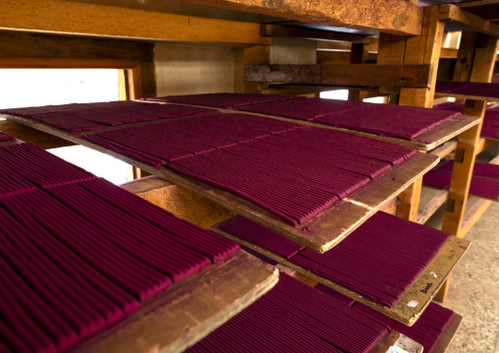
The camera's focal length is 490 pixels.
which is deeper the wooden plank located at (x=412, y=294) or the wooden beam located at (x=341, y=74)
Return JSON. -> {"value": "wooden beam"}
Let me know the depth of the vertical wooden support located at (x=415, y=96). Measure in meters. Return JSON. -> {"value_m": 1.70}
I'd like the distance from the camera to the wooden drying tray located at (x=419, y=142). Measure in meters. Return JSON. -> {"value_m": 1.17}
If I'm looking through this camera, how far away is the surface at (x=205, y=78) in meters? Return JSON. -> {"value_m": 2.32}
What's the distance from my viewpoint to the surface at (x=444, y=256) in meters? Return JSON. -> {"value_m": 1.26}
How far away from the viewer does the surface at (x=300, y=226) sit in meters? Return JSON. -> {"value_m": 0.81}
